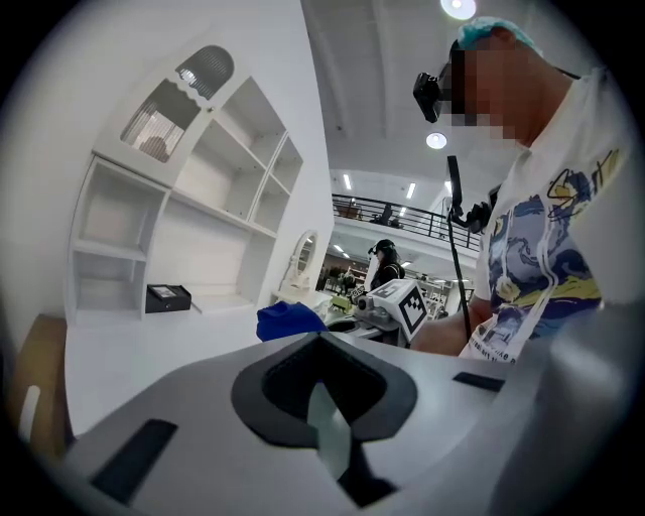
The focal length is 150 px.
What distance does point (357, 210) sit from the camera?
5.409 meters

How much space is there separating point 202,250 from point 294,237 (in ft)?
3.571

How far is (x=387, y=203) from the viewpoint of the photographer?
5095 millimetres

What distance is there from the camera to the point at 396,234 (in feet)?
15.364

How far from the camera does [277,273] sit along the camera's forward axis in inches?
62.63

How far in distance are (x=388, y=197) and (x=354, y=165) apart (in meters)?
1.694

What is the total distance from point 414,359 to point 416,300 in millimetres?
162

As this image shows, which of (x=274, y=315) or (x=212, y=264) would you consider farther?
(x=212, y=264)

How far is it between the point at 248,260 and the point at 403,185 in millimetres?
5822

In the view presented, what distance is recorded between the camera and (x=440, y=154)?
3.442 meters

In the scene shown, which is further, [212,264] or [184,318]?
[212,264]

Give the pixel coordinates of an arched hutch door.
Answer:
(160, 122)

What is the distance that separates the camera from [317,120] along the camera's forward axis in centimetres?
149.6

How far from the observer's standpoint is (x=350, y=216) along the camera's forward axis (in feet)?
17.668

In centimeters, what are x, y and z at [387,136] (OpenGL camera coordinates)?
(220.5, 406.3, -404.9)

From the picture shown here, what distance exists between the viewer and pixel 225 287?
97.0 cm

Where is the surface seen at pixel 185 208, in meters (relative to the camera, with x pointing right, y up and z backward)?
(-0.696, 0.256, -0.607)

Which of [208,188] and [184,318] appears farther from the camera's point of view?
[208,188]
